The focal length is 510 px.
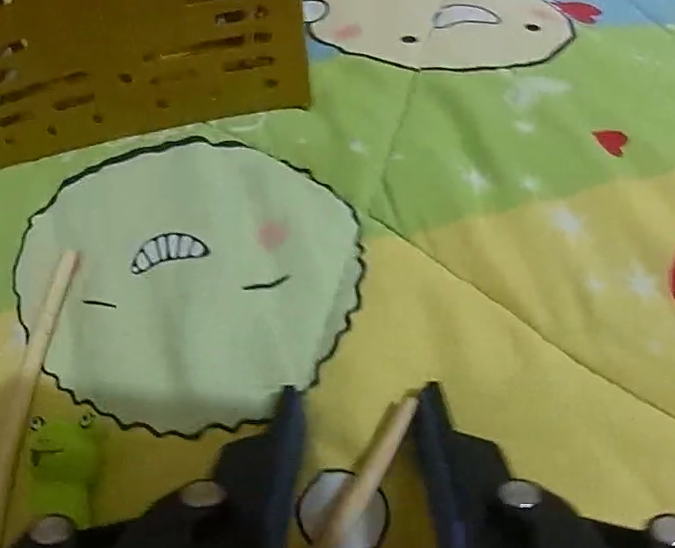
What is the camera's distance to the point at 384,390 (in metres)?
0.123

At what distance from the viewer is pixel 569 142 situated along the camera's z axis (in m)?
0.169

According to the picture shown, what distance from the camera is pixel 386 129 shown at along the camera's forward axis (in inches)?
7.20

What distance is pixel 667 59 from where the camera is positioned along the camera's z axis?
206 millimetres

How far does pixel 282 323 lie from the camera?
13.6cm

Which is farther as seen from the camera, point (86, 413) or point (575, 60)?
point (575, 60)

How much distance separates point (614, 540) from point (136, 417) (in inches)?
4.37

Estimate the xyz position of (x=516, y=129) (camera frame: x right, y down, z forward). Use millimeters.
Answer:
(65, -53, 175)

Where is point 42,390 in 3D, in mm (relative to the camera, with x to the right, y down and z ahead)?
(-83, 33, 124)

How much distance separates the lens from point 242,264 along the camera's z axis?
0.148 meters

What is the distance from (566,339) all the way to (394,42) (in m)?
0.161

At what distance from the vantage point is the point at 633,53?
208 mm

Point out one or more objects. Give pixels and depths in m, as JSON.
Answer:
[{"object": "chopstick", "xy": [331, 541], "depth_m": 0.101}]

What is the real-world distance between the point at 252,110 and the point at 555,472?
0.556ft

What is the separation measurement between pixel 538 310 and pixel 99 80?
17.6 centimetres

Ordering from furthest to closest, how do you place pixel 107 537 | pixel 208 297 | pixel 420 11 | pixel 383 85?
pixel 420 11, pixel 383 85, pixel 208 297, pixel 107 537

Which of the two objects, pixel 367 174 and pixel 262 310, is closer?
pixel 262 310

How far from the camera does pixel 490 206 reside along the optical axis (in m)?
0.155
